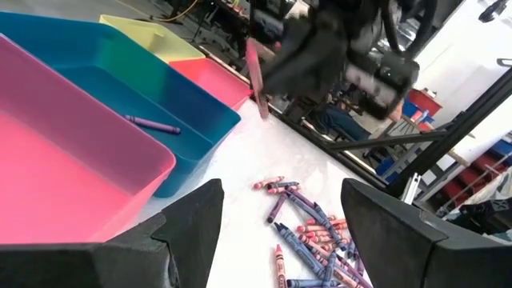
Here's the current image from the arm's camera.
Sideways adjustment for the pink tray at (86,167)? A rough figure will do. Say it as you would aloud.

Left by one hundred eighty-three millimetres

What is the depth gap between the gripper fingertips and the blue crayon at (296,244), along the approach direction only? A rough figure will do. Say it as you would aloud.

One hundred ninety millimetres

Could you tell me how far to the left or right the blue crayon at (296,244) is from the fingers? A rough figure will do. Say it as you would aloud.

Right by forty-two millimetres

how far is the pink tray at (86,167) in front of gripper along the direction its pointing
A rough figure will do. Say it as you would aloud.

One hundred thirty-eight millimetres

Before grasping, in my camera's picture, do I need to go up or down to point straight at the blue crayon at (296,244)?

Down

